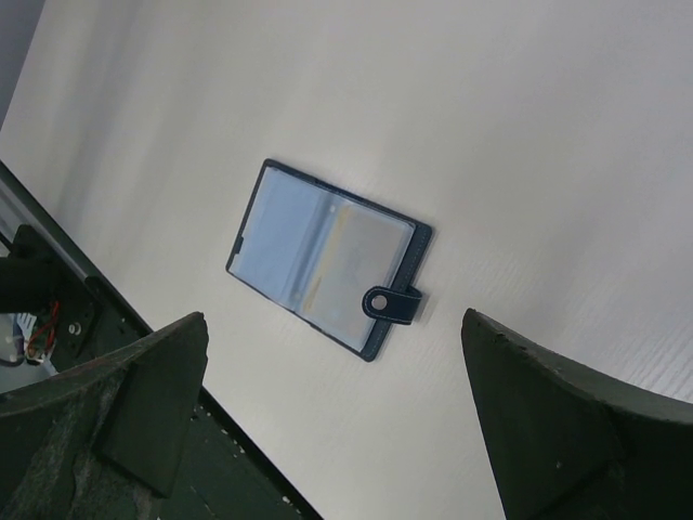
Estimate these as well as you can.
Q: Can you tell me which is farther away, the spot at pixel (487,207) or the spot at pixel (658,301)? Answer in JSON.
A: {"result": "spot at pixel (487,207)"}
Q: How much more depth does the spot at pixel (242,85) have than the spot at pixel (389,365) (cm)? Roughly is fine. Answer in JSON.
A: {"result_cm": 8}
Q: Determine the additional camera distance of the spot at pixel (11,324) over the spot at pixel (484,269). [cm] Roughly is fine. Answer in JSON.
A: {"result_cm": 26}
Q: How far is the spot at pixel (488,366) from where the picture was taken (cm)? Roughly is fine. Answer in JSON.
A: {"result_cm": 12}
